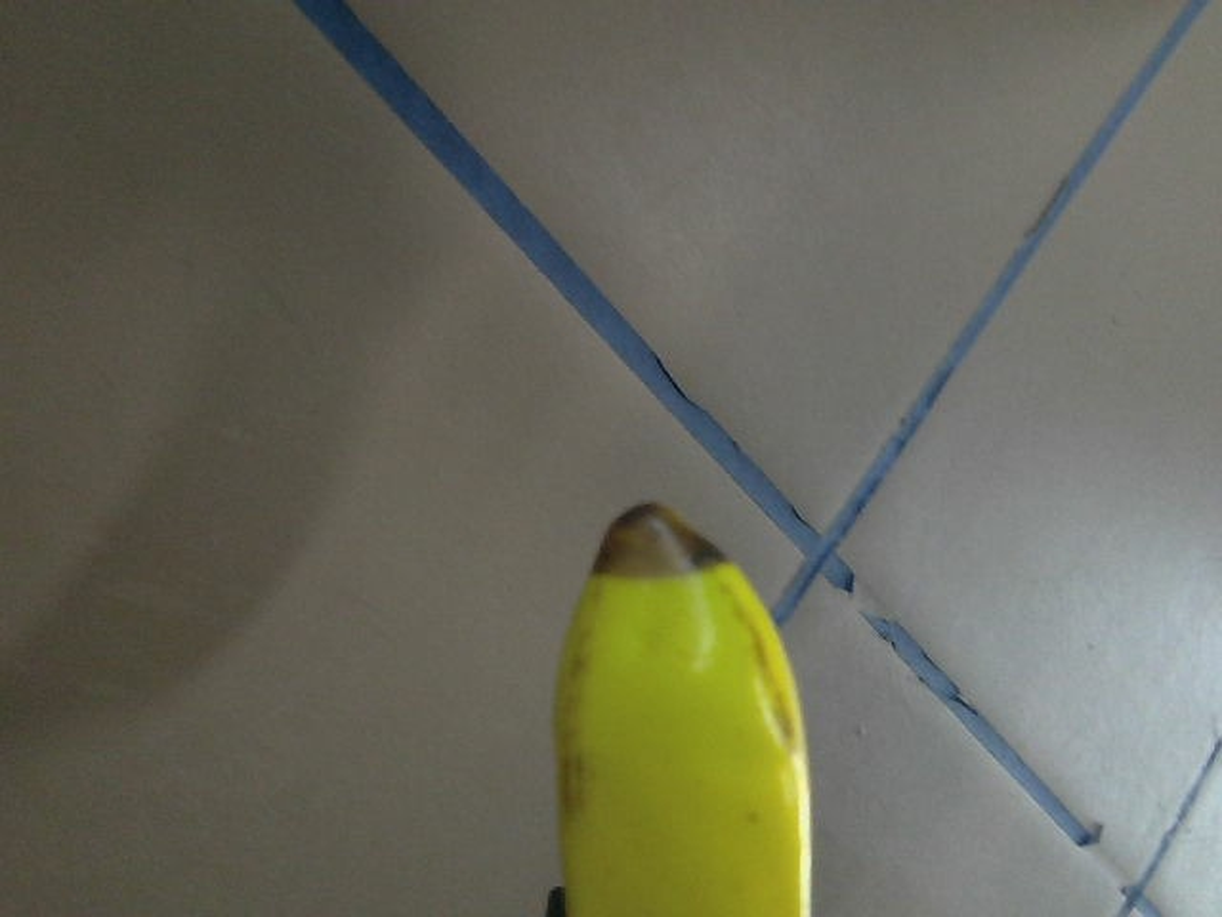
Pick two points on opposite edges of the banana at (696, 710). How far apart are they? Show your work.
True span ~ 4.2 cm
Endpoints: (554, 710), (799, 710)
Span in the image = 799 - 554 = 245 px
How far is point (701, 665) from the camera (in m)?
0.14
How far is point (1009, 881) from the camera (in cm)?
47.8
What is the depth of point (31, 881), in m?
0.23
